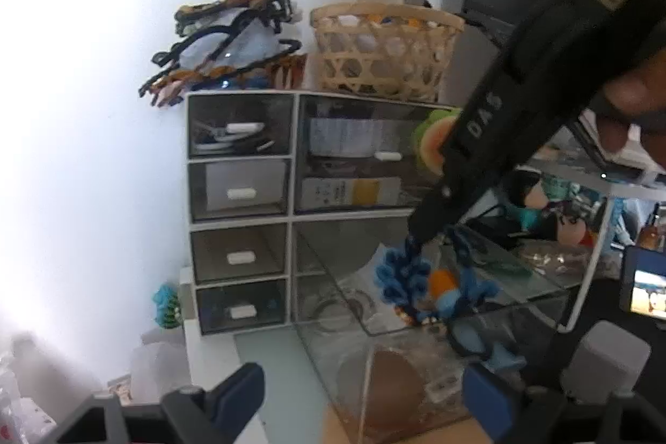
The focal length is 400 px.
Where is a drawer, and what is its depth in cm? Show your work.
Location: (232, 253)
Edge pixels: (192, 258), (285, 249)
Size in pixels = √((285 - 192)² + (258 - 249)²) = 93 px
True size ≈ 7.0 cm
Distance = focal length × true size / size in pixels = 400 × 7.0 / 93 = 30.1 cm
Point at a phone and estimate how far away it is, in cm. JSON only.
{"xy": [661, 286], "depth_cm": 36.2}
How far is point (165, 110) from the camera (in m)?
0.34
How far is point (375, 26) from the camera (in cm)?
22.9
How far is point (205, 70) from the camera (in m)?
0.26
